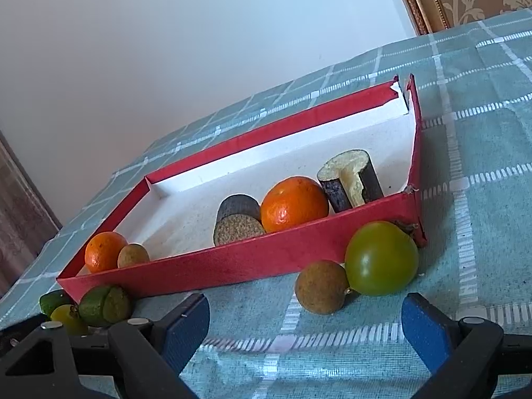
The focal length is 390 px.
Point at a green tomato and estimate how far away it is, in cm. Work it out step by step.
Position in the image: (381, 258)
Edges: (344, 258), (419, 258)
Size in the image = 419 - 344 = 75 px
Physical size ≈ 3.4 cm
Depth = focal length × physical size / size in the image = 390 × 3.4 / 75 = 17.7 cm
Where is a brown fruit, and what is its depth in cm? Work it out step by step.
Position in the image: (322, 287)
Edges: (294, 287), (349, 287)
Size in the image = 349 - 294 = 55 px
Physical size ≈ 2.7 cm
Depth = focal length × physical size / size in the image = 390 × 2.7 / 55 = 19.1 cm
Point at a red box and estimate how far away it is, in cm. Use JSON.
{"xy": [231, 266], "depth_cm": 23.4}
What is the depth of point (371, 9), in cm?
85.4
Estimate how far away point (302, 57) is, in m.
0.914
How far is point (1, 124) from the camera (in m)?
0.968
